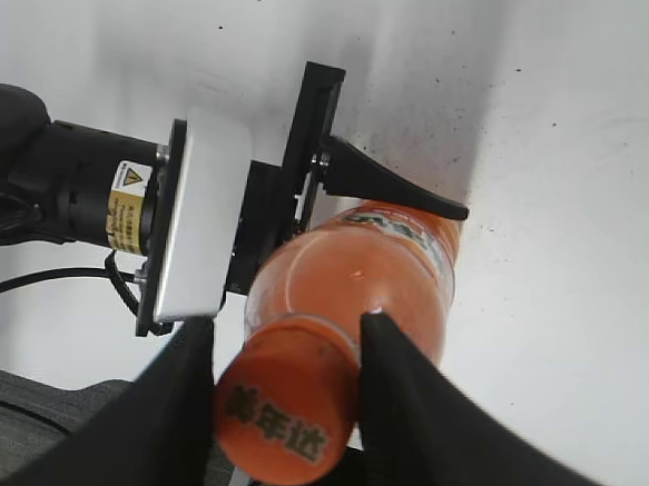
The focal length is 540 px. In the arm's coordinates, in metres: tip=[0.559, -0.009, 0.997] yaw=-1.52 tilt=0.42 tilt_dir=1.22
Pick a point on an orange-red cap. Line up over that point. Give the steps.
Orange-red cap: pixel (285, 412)
Where the gripper would land: (289, 354)
Offset right in the picture ≈ 0.006 m
Offset up in the picture ≈ -0.004 m
Picture right, in the arm's axes = (cos(yaw), sin(yaw)) = (cos(-1.52), sin(-1.52)) = (0.051, -0.999)
Picture up, in the arm's axes = (-sin(yaw), cos(yaw)) = (0.999, 0.051)
Move = offset right × picture right + offset up × picture up = 0.006 × (0.051, -0.999) + (-0.004) × (0.999, 0.051) = (-0.004, -0.006) m
Target = tip + move = (0.559, -0.009) + (-0.004, -0.006) = (0.555, -0.015) m
Distance to move = √((-0.004)² + (-0.006)²) = 0.007 m
Lined up before the move (within 0.02 m)? 0.007 < 0.02, so yes
